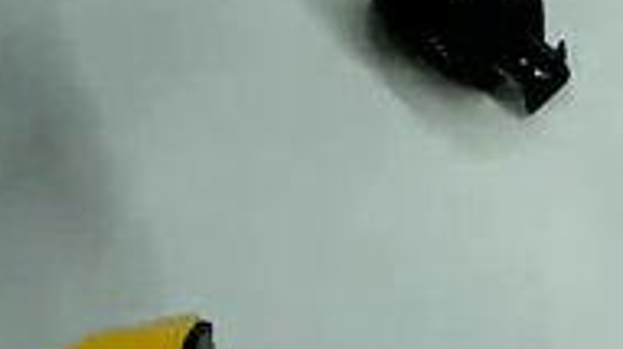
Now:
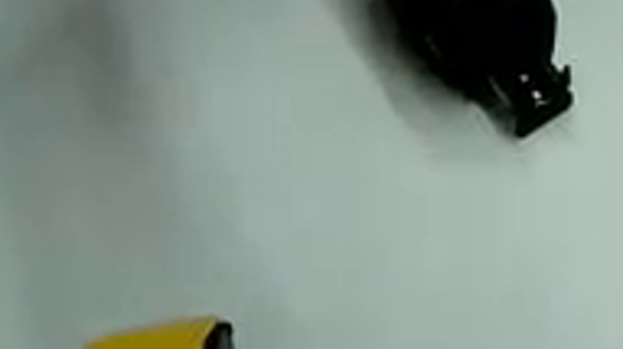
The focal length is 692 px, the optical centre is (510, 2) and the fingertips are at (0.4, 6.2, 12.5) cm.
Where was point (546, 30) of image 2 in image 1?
[535, 17]
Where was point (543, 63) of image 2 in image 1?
[538, 44]
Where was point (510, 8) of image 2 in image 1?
[504, 0]
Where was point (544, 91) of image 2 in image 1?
[544, 69]
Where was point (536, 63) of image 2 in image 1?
[532, 45]
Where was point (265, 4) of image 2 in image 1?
[268, 42]
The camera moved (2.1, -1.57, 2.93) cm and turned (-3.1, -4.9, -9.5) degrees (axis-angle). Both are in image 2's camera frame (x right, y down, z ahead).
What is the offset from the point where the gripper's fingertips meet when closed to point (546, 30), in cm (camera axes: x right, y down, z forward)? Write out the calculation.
Match in image 1: (535, 17)
Lens distortion: small
Corrected for the turn = (535, 17) rotated by (3.1, 4.9, 9.5) degrees = (595, -11)
Shift in x = 595 − 546 = 49 px
Pixels from centre = 595 − 510 = 85 px
Depth = (focal length × move right − pixels from centre × move ahead) / shift = (692 × 2.1 − 85 × 2.93) / 49 = (1453.2 − 249.05) / 49 = 1204.15 / 49 = 24.6 cm
Right of the camera = (x − centre x) × depth / focal length = (546 − 510) × 24.6 / 692 = 1.3 cm
Down from the camera = (y − centre y) × depth / focal length = (30 − 2) × 24.6 / 692 = 1.0 cm
From the fingertips = (right, down, depth) − fingertips = (1.3, 1.0, 24.6) − (0.4, 6.2, 12.5) = (0.9, -5.2, 12.1) cm
Would closing now pinch that exact spot? no
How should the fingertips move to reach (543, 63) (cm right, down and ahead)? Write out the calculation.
Match in image 1: (538, 44)
Lens distortion: small
Corrected for the turn = (538, 44) rotated by (3.1, 4.9, 9.5) degrees = (593, 16)
Shift in x = 593 − 543 = 50 px
Pixels from centre = 593 − 510 = 83 px
Depth = (focal length × move right − pixels from centre × move ahead) / shift = (692 × 2.1 − 83 × 2.93) / 50 = (1453.2 − 243.19) / 50 = 1210.01 / 50 = 24.2 cm
Right of the camera = (x − centre x) × depth / focal length = (543 − 510) × 24.2 / 692 = 1.2 cm
Down from the camera = (y − centre y) × depth / focal length = (63 − 2) × 24.2 / 692 = 2.1 cm
From the fingertips = (right, down, depth) − fingertips = (1.2, 2.1, 24.2) − (0.4, 6.2, 12.5) = (0.8, -4.1, 11.7) cm
Would closing now pinch that exact spot? no
